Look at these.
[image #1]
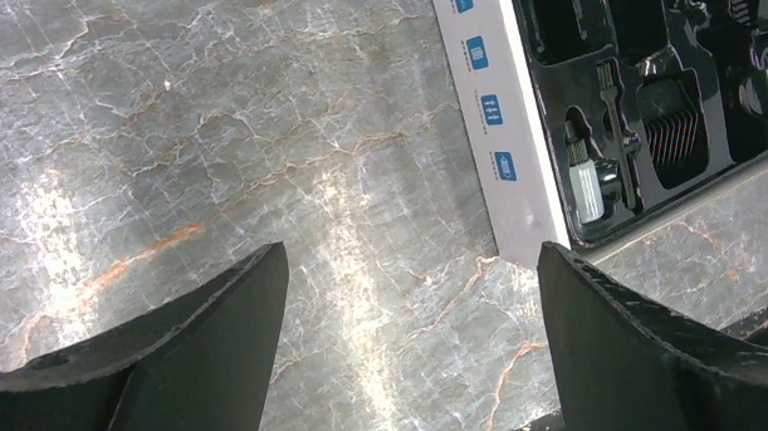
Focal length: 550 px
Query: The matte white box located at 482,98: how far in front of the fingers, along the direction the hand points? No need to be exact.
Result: 128 mm.
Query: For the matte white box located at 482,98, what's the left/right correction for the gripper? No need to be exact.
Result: Right: 34 mm.
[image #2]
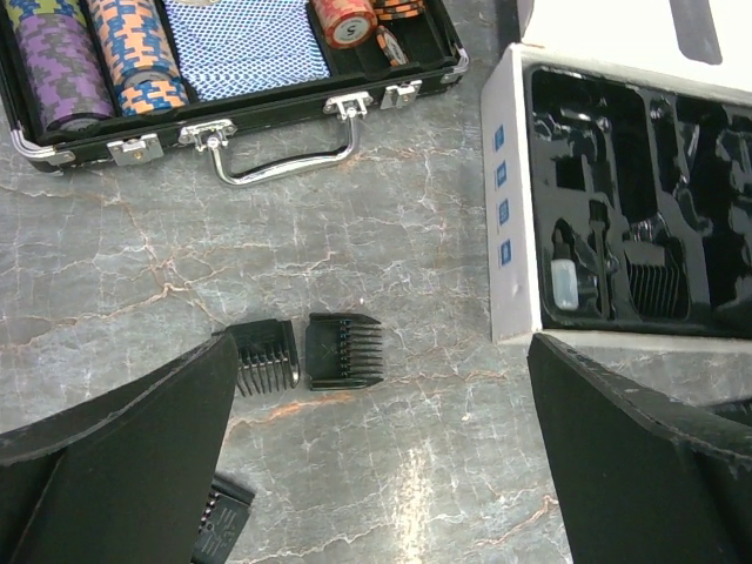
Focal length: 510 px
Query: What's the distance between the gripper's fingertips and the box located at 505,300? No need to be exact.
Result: 217 mm.
